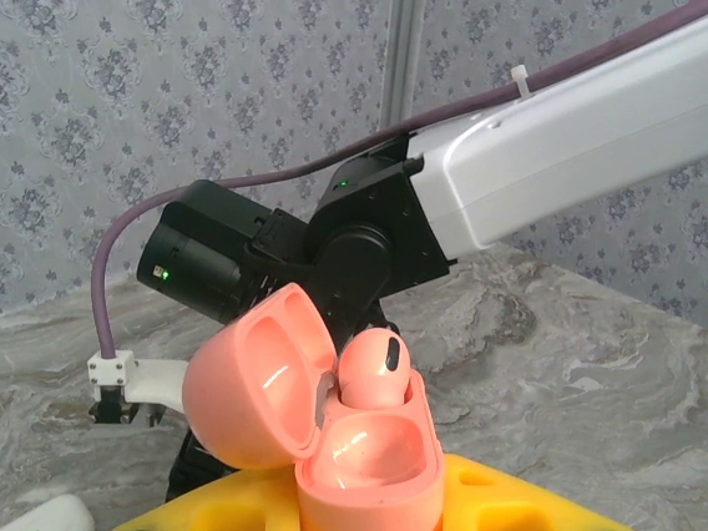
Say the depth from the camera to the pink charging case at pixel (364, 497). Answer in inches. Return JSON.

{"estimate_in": 2.4}

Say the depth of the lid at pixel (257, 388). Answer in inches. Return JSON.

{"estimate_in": 2.5}

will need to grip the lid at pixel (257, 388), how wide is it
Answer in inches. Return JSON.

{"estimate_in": 0.8}

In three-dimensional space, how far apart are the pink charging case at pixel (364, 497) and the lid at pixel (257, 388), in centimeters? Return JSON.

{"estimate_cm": 2.0}

